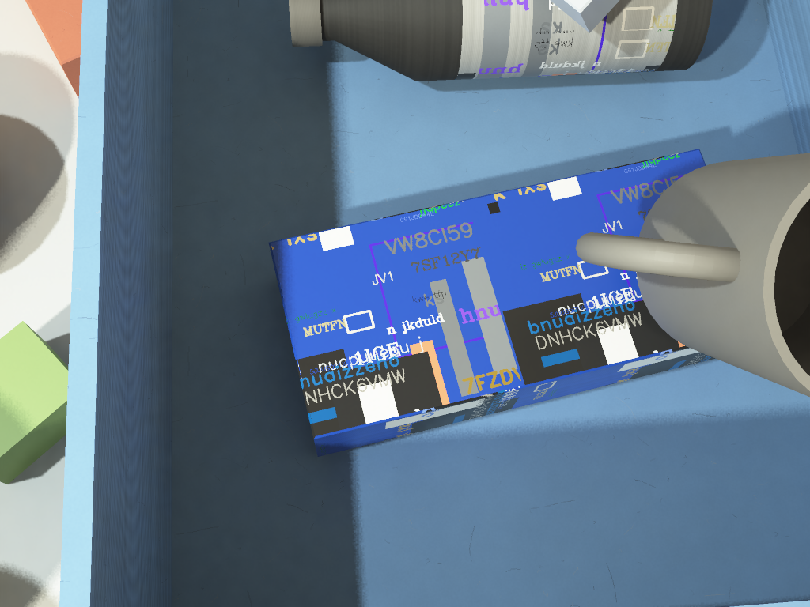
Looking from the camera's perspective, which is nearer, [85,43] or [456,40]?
[85,43]

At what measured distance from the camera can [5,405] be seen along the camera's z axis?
0.360 meters

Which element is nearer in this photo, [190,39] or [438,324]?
[438,324]

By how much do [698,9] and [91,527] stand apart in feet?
1.016

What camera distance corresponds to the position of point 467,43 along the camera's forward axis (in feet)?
1.305

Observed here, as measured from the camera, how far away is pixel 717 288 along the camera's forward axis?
0.937ft

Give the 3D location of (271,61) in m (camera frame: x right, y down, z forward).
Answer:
(-0.062, -0.112, 0.443)

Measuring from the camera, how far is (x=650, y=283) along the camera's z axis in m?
0.347

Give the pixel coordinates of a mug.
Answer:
(742, 266)

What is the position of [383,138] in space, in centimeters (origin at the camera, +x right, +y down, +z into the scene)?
(-1.0, -7.5, 43.2)

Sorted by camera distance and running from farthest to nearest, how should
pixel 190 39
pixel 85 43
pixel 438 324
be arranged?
pixel 190 39 → pixel 438 324 → pixel 85 43

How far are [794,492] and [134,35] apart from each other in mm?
315

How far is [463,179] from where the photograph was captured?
0.427 m

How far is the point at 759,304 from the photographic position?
10.15 inches

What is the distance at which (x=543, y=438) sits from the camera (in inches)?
15.38

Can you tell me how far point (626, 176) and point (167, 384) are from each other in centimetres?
20.3

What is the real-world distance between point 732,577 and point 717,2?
27.0 centimetres

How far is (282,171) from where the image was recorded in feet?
1.393
